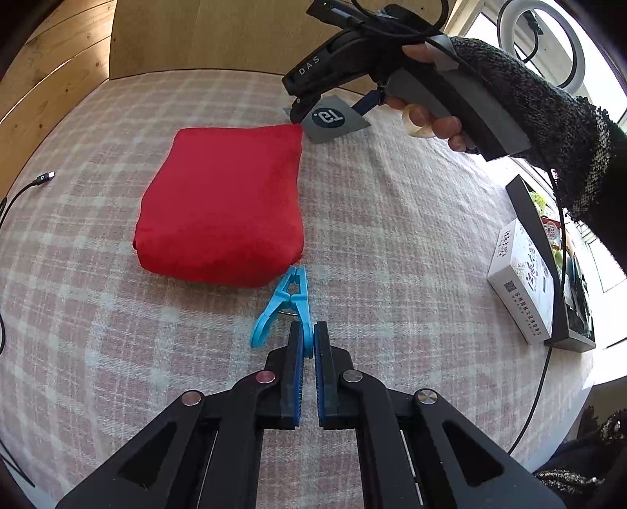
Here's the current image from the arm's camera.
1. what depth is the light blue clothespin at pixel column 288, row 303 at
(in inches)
Maybe 5.3 in.
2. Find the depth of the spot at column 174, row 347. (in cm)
Approximately 11.5 cm.
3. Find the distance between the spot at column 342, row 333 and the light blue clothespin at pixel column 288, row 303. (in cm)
Estimated: 4.1 cm.
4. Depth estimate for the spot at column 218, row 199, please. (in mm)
Somewhere near 118 mm.
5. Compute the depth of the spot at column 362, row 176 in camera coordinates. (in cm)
The spot at column 362, row 176 sits about 21.4 cm away.
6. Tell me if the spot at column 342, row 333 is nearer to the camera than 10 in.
yes
